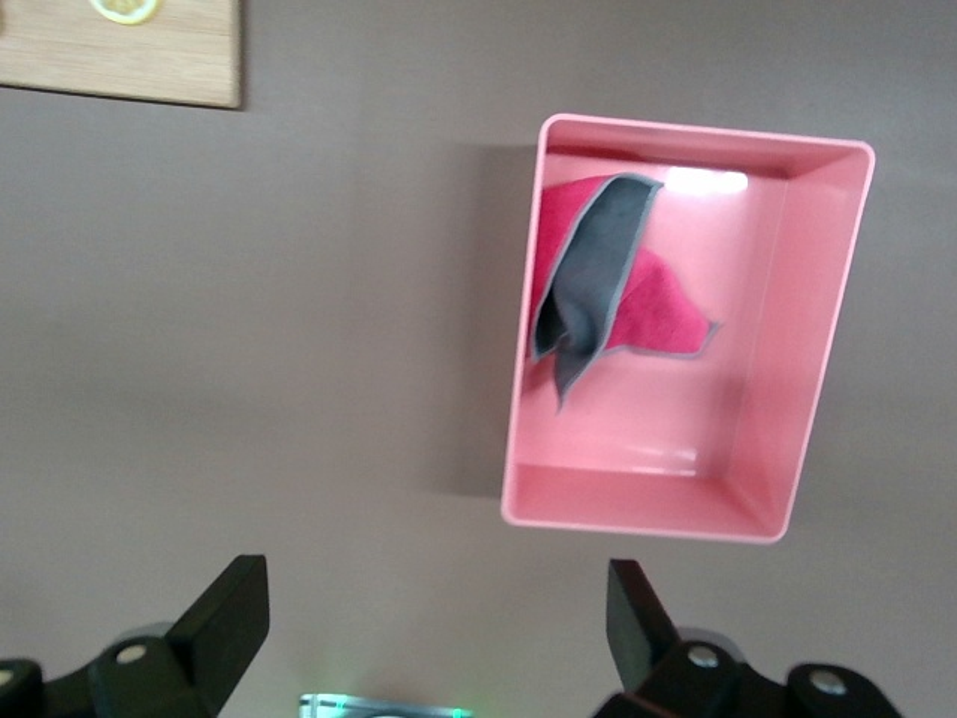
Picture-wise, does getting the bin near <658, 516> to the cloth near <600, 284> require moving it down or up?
Up.
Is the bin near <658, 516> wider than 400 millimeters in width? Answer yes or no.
No.
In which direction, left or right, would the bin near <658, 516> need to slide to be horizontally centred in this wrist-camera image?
Left.
